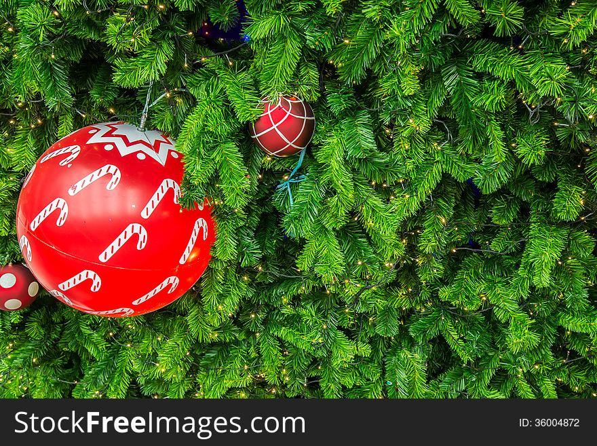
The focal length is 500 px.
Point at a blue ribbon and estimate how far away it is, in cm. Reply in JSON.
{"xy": [292, 178], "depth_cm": 79.9}
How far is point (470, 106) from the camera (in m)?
0.714
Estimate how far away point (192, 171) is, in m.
0.689
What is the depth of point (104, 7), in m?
0.704
